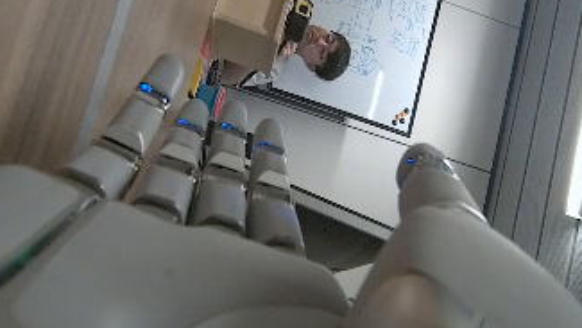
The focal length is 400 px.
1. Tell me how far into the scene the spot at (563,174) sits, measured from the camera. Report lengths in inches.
72.8 inches
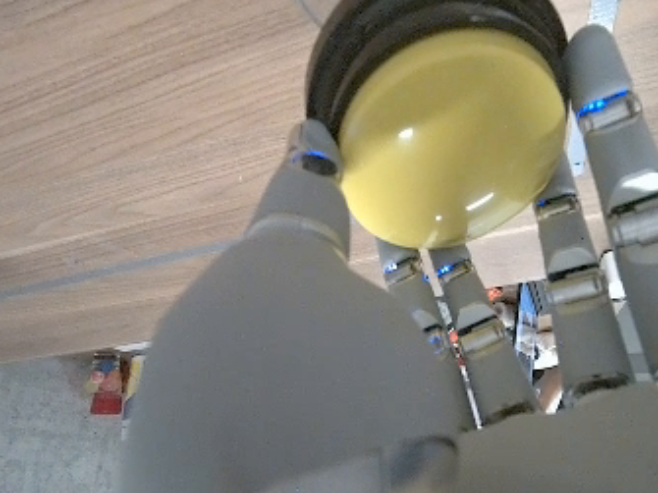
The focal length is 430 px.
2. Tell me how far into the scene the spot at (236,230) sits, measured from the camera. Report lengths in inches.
21.3 inches
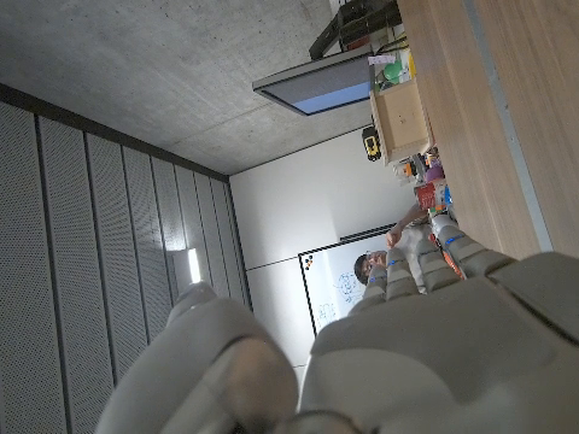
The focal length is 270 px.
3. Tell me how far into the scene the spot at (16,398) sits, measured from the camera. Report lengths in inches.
42.8 inches
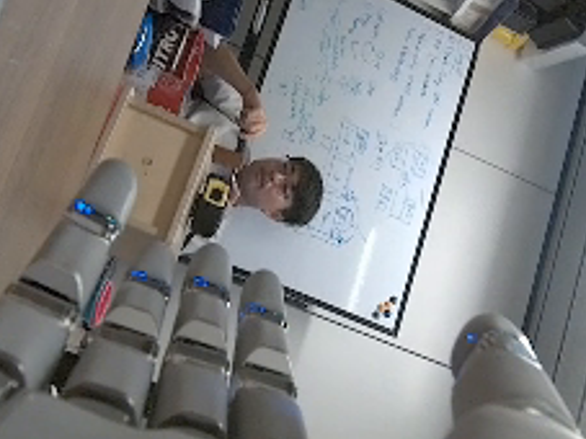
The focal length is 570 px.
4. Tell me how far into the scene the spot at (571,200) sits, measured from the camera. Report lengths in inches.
96.2 inches
